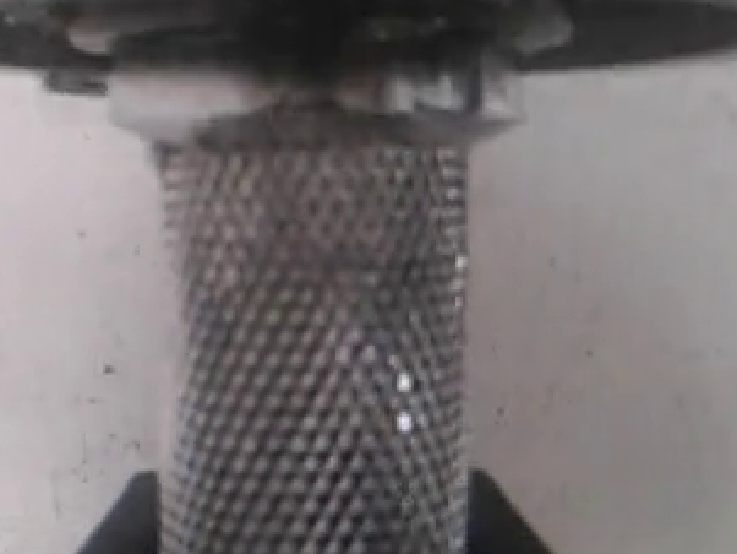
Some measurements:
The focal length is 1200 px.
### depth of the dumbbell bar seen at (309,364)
~8.4 centimetres

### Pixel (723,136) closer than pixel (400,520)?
no

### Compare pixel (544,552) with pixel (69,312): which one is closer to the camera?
pixel (544,552)

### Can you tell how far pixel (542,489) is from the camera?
~15.5 centimetres

